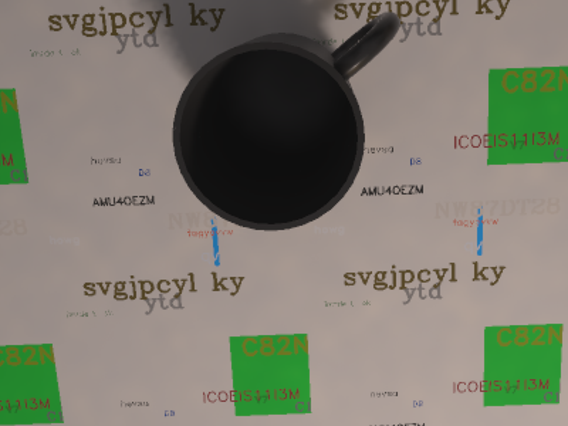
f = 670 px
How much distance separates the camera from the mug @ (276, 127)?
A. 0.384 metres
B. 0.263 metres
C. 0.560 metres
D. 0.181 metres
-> A
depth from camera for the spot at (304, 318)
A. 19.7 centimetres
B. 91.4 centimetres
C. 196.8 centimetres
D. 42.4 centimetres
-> D
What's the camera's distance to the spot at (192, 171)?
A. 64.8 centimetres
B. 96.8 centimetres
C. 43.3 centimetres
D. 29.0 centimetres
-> D
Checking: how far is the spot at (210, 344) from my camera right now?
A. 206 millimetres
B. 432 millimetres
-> B
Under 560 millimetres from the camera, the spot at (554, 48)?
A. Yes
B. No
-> A
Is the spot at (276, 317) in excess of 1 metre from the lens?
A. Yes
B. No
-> B
